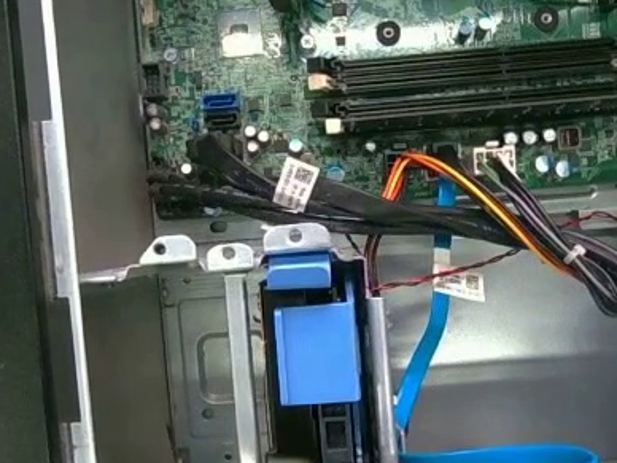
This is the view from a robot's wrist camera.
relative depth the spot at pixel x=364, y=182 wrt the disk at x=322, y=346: 5.4 inches
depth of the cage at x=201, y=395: 12.6 inches
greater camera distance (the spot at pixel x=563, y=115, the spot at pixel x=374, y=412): the spot at pixel x=563, y=115
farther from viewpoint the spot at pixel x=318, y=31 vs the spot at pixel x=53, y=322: the spot at pixel x=318, y=31
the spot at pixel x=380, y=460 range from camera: 6.9 inches
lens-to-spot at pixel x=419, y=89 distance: 11.7 inches
